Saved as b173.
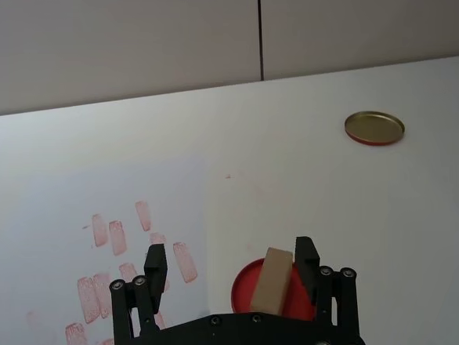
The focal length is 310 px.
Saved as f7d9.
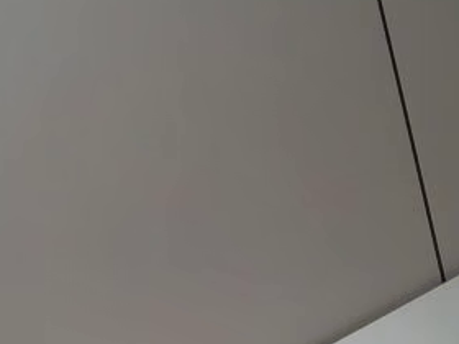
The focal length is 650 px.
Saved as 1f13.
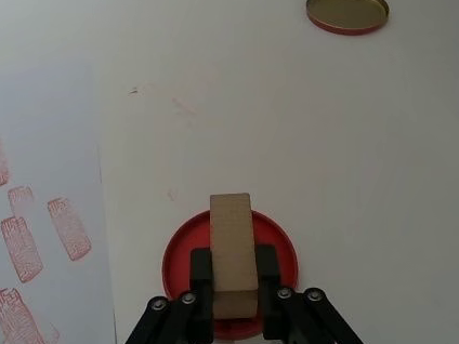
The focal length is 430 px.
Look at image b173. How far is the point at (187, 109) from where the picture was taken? 43.6 cm.
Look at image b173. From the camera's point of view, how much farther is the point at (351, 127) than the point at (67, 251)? 8.1 cm.
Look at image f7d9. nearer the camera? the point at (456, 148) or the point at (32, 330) The point at (32, 330).
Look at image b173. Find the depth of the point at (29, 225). 31.3 cm.
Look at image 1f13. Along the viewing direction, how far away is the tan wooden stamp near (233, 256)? 17.1 cm.
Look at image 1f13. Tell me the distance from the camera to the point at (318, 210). 23.6 cm.
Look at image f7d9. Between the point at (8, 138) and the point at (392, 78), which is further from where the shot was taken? The point at (392, 78).
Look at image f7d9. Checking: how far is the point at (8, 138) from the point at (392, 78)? 30.9 cm.
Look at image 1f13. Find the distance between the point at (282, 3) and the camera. 34.9 cm.
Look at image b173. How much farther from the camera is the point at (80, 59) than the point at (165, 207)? 12.1 cm.
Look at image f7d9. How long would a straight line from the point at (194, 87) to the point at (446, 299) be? 28.0 cm.
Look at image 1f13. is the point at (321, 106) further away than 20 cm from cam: Yes.
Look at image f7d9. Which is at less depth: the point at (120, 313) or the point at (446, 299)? The point at (120, 313).
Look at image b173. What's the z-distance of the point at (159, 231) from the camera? 29.7 cm.
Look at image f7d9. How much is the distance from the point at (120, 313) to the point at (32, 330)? 6.0 cm.
